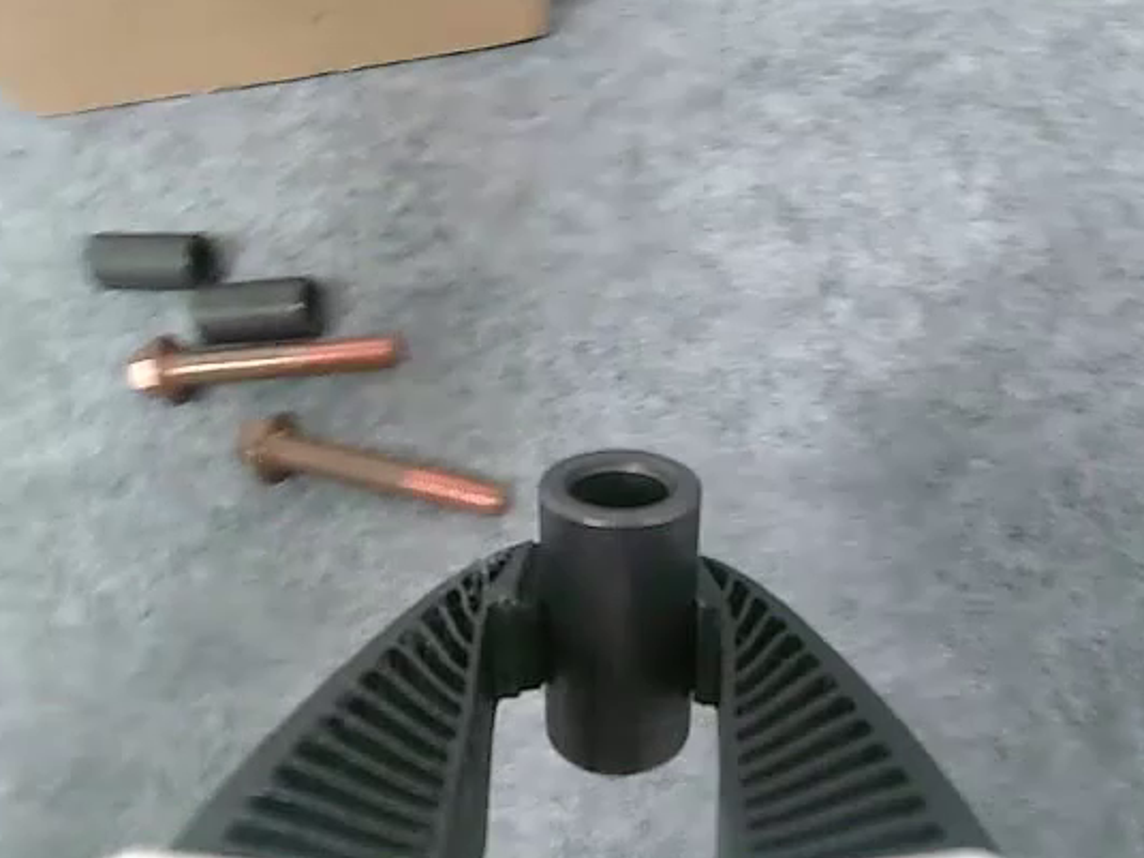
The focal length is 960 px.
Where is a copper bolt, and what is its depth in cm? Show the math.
Location: (165, 371)
Opposite edges: (127, 370), (379, 370)
Apparent span = 379 − 127 = 252 px
True span ≈ 6.9 cm
Distance = focal length × true span / apparent span = 960 × 6.9 / 252 = 26.3 cm
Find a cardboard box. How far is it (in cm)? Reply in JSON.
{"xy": [99, 3], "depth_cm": 28.2}
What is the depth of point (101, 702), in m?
0.259
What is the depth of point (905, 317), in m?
0.261
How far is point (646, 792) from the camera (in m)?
0.230
